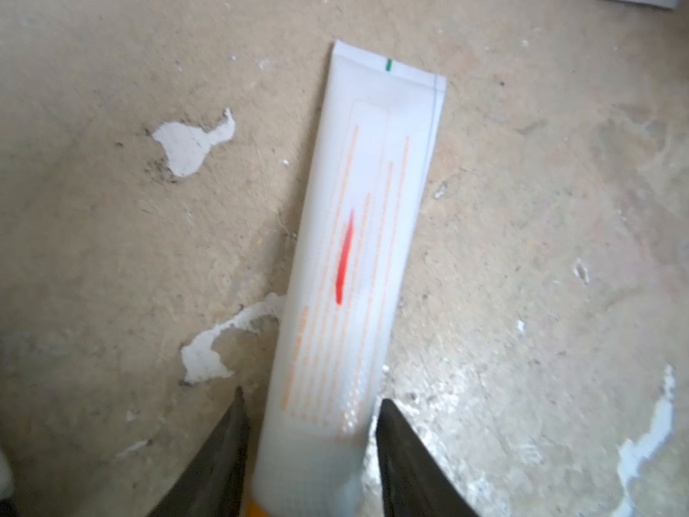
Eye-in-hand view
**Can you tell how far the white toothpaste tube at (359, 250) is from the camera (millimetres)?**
91 millimetres

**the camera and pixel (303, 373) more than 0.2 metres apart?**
No

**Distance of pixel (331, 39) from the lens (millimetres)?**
123 millimetres

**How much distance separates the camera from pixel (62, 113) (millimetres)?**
94 millimetres

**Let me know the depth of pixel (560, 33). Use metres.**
0.153 metres

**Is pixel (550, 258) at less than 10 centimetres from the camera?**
No

